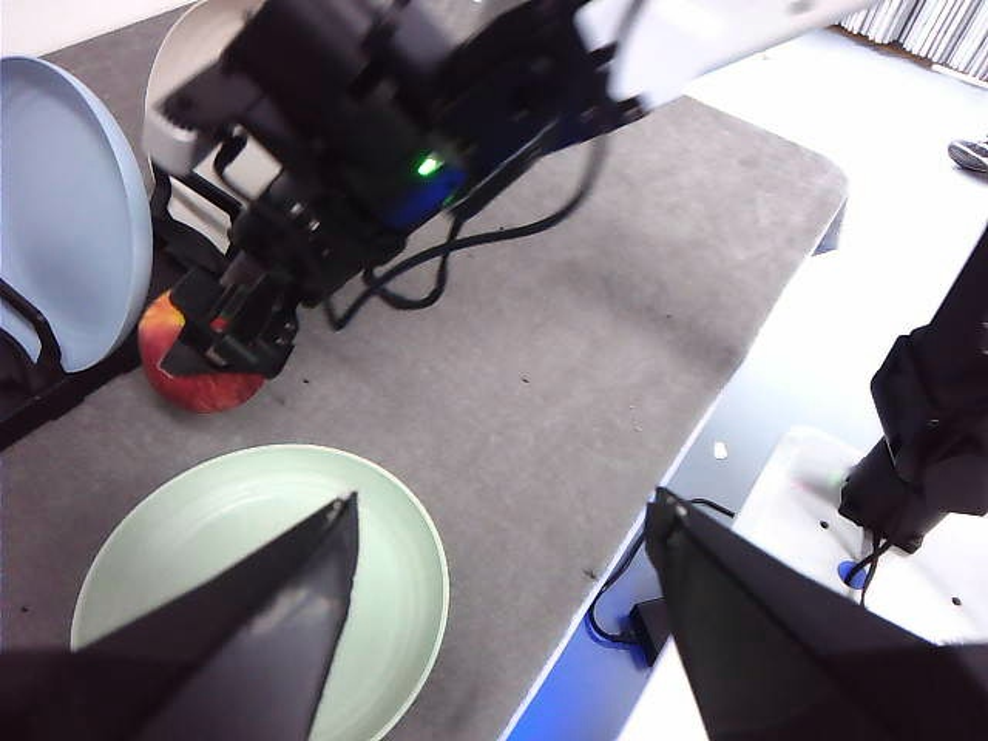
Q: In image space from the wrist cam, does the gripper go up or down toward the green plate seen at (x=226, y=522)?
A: Down
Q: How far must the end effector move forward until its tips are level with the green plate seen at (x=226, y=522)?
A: 26.4 centimetres
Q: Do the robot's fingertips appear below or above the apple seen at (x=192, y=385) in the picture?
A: Below
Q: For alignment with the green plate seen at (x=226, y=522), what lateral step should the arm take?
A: Left by 17.5 centimetres
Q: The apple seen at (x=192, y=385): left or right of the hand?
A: Left
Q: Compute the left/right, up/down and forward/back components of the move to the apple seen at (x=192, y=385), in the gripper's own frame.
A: Left by 19.5 centimetres, then down by 9.0 centimetres, then forward by 29.4 centimetres
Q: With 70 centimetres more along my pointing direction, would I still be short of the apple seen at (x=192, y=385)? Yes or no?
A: No
